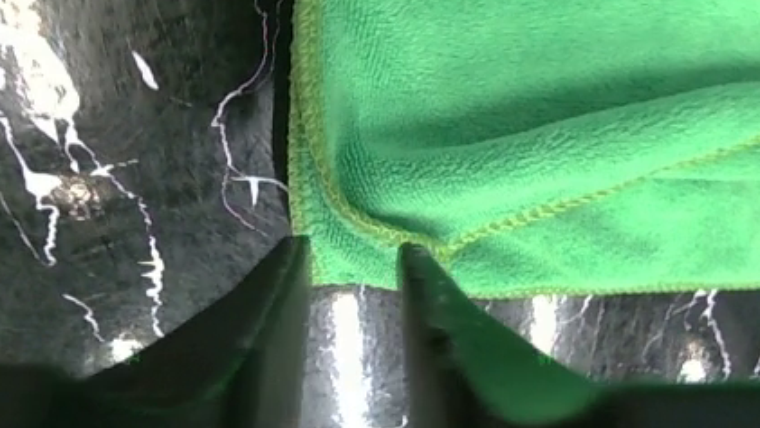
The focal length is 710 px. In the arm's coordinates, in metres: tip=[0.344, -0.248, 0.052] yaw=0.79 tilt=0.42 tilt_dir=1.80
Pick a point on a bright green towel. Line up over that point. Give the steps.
Bright green towel: pixel (618, 8)
Where the gripper would land: (330, 197)
Gap right in the picture ≈ 0.073 m
Gap up in the picture ≈ 0.041 m
Picture right, in the arm's axes = (cos(yaw), sin(yaw)) = (cos(0.79), sin(0.79)) = (0.704, 0.710)
Picture up, in the arm's axes = (-sin(yaw), cos(yaw)) = (-0.710, 0.704)
Move = gap right × picture right + gap up × picture up = 0.073 × (0.704, 0.710) + 0.041 × (-0.710, 0.704) = (0.022, 0.081) m
New position = tip + move = (0.344, -0.248) + (0.022, 0.081) = (0.366, -0.167) m
Distance to move = √(0.022² + 0.081²) = 0.084 m
Already lined up (within 0.02 m)? 0.084 ≥ 0.02, so no
